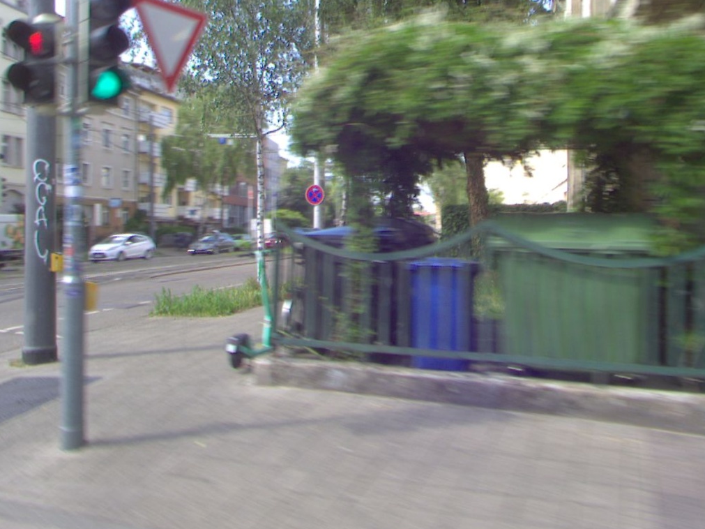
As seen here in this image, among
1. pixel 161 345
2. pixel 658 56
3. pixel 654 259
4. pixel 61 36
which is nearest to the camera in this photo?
pixel 61 36

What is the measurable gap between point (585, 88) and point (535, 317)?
1.74m

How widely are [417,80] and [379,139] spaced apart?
774 mm

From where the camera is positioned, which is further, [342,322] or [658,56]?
[342,322]

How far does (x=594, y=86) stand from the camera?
4979mm

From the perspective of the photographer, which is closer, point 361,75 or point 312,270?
point 361,75

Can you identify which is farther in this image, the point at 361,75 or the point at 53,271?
the point at 53,271

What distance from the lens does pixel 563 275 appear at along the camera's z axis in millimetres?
5360

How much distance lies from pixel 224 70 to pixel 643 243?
11541 millimetres

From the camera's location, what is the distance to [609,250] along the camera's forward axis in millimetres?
5177

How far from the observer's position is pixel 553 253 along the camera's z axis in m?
5.31

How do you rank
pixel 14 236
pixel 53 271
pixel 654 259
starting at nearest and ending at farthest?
pixel 654 259 → pixel 53 271 → pixel 14 236

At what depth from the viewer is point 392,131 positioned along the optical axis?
5.71m

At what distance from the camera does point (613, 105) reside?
15.8ft

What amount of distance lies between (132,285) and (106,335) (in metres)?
9.88

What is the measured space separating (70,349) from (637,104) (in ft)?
23.5

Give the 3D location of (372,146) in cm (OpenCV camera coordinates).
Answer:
(18, -101, 600)

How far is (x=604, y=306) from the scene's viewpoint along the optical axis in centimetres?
516

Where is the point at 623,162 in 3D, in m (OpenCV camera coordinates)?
(3.44, -1.25, 8.53)

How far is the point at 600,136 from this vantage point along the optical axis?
5129mm

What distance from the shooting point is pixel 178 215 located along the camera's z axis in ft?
239

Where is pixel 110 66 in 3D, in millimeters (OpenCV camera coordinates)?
(-1648, -1302, 4636)

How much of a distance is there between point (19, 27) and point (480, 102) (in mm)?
3281
